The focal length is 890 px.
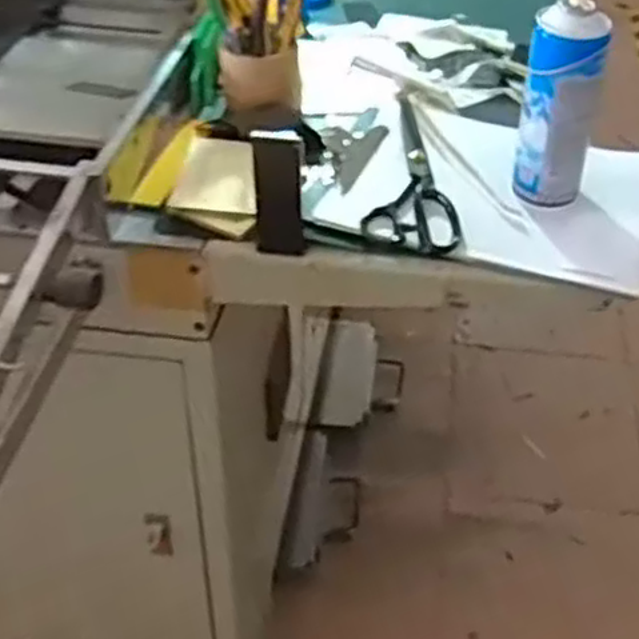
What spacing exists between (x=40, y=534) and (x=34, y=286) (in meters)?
0.53

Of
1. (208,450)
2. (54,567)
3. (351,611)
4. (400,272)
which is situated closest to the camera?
(400,272)

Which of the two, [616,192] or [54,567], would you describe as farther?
[54,567]

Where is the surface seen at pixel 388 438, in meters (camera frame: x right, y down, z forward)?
(0.141, 0.222, 1.789)

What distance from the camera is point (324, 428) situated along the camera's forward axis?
176.9cm

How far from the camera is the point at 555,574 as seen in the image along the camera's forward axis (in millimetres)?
1589

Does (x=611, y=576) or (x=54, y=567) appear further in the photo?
(x=611, y=576)

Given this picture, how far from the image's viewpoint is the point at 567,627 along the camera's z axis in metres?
1.52

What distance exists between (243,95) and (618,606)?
1.12 meters

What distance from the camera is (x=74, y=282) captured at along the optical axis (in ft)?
2.26

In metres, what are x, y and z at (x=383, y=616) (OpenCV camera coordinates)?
(0.111, 0.473, 1.534)

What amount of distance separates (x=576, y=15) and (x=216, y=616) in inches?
33.91

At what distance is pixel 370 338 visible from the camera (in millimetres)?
1932

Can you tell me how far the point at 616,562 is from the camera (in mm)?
1599

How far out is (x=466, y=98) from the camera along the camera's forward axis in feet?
3.13

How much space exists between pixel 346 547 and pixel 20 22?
1045 millimetres

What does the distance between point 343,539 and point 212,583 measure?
0.52m

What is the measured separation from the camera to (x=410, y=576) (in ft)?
5.21

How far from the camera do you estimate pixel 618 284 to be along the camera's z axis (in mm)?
729

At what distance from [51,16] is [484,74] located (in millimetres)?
474

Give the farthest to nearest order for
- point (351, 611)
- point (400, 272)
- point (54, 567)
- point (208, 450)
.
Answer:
point (351, 611) > point (54, 567) > point (208, 450) > point (400, 272)

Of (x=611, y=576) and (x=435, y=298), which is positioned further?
(x=611, y=576)

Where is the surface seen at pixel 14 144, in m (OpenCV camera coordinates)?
(-0.268, -0.159, 0.806)
